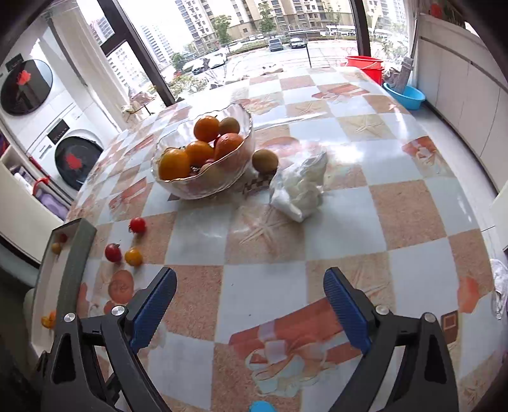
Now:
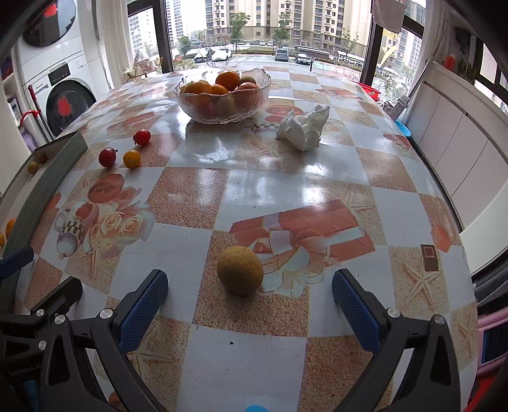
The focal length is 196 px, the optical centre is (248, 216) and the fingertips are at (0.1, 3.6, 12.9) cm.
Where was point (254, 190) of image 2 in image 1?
[249, 292]
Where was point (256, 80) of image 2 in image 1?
[239, 121]
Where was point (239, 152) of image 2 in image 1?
[231, 237]
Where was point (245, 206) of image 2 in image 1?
[241, 314]
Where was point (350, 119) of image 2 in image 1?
[359, 134]
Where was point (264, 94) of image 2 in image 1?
[247, 147]
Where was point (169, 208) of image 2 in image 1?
[174, 317]
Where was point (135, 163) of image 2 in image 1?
[136, 262]
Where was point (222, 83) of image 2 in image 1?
[202, 137]
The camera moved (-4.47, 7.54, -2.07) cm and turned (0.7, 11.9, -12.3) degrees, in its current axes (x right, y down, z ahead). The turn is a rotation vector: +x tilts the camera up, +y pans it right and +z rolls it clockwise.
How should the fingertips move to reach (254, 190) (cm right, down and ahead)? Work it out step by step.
Same point in image 1: (249, 292)
Lens distortion: small
With the camera's turn undone = (249, 292) rotated by (-0.7, -11.9, 12.3) degrees = (191, 291)
Parallax in y = 291 - 190 = 101 px
Pixels from centre = 291 - 216 = 75 px
Depth = (focal length · move down - pixels from centre · move ahead) / parallax = (196 · 7.54 - 75 · (-2.07)) / 101 = (1477.84 - (-155.25)) / 101 = 1633.09 / 101 = 16.2 cm
Right of the camera = (x - centre x) · depth / focal length = (254 - 248) · 16.2 / 196 = 0.5 cm
Down from the camera = (y - centre y) · depth / focal length = (190 - 216) · 16.2 / 196 = -2.1 cm
From the fingertips = (right, down, depth) - fingertips = (0.5, -2.1, 16.2) - (0.1, 3.6, 12.9) = (0.4, -5.7, 3.3) cm
Is that point where the fingertips would close? no
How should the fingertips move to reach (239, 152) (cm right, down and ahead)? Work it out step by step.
Same point in image 1: (231, 237)
Lens distortion: small
With the camera's turn undone = (231, 237) rotated by (-0.7, -11.9, 12.3) degrees = (184, 232)
Parallax in y = 232 - 152 = 80 px
Pixels from centre = 232 - 216 = 16 px
Depth = (focal length · move down - pixels from centre · move ahead) / parallax = (196 · 7.54 - 16 · (-2.07)) / 80 = (1477.84 - (-33.12)) / 80 = 1510.96 / 80 = 18.9 cm
Right of the camera ≈ -0.9 cm
Down from the camera ≈ -6.5 cm
From the fingertips = (right, down, depth) - fingertips = (-0.9, -6.5, 18.9) - (0.1, 3.6, 12.9) = (-1.0, -10.1, 6.0) cm
Is that point where the fingertips would close? no
